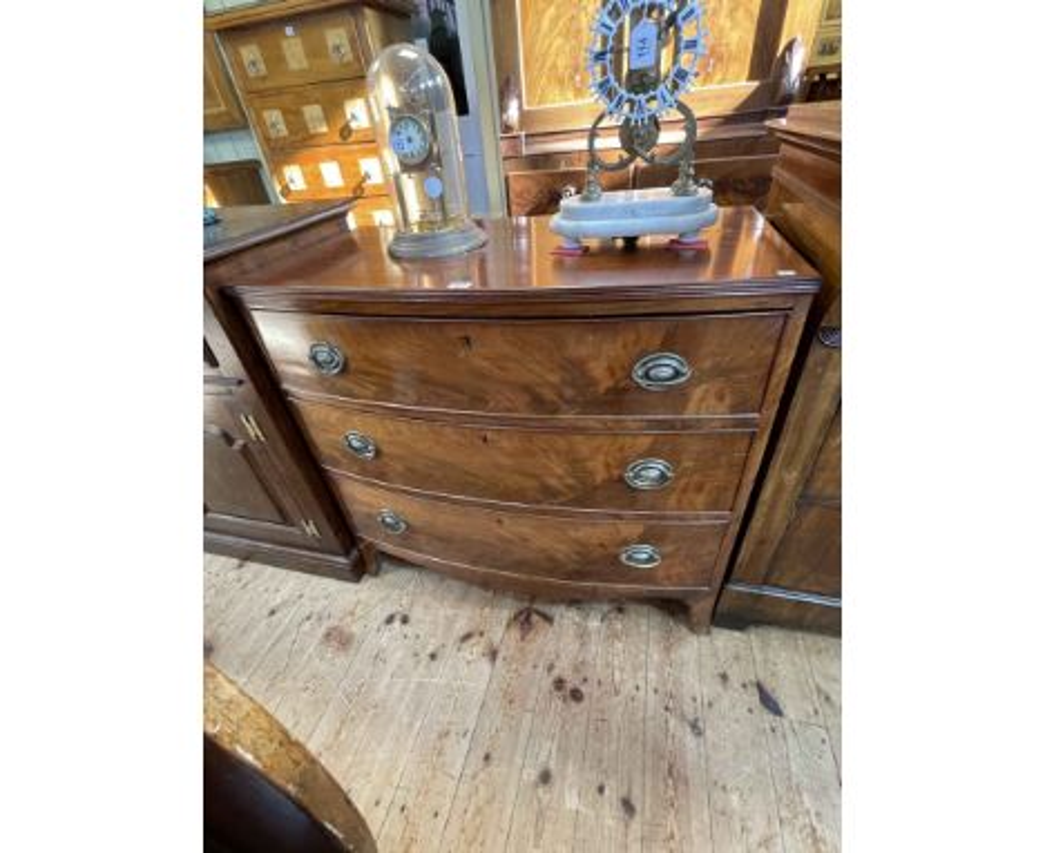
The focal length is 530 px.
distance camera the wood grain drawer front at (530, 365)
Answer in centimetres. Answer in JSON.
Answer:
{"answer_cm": 85.7}
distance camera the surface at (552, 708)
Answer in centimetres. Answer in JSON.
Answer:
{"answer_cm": 112.4}
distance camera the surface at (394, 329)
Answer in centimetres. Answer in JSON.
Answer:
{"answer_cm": 89.0}
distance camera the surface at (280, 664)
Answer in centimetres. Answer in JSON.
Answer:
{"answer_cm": 128.2}
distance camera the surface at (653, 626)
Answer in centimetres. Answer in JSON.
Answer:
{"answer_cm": 126.4}
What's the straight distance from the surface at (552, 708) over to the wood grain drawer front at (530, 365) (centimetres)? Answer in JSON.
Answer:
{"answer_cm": 75.6}
